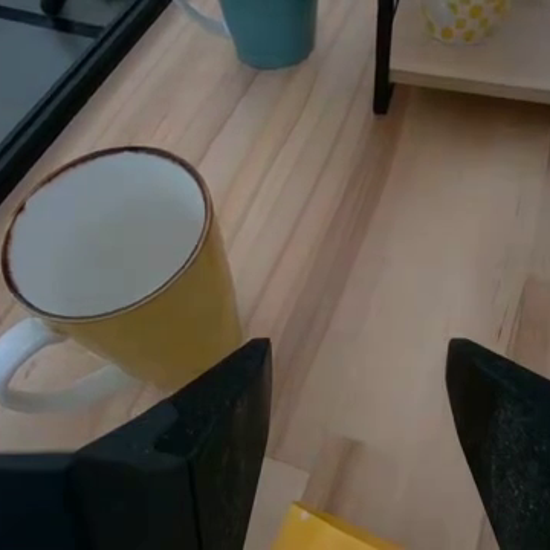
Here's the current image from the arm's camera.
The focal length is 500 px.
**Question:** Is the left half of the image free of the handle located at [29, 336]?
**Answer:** no

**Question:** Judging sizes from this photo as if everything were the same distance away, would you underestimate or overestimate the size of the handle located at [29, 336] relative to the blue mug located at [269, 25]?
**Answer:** overestimate

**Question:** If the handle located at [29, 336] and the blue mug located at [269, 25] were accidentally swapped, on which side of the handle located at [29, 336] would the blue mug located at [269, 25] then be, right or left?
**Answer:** left

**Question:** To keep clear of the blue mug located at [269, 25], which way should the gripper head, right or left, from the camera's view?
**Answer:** right

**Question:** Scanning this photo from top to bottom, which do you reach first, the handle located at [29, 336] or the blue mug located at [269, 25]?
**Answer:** the blue mug

